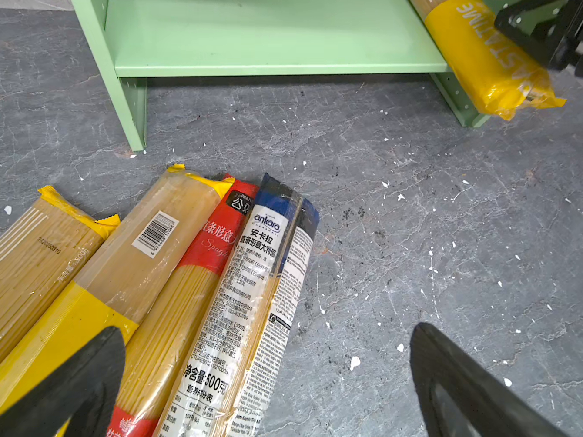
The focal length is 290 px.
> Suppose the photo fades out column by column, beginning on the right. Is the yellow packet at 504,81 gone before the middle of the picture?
yes
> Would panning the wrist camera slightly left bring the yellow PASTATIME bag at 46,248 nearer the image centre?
yes
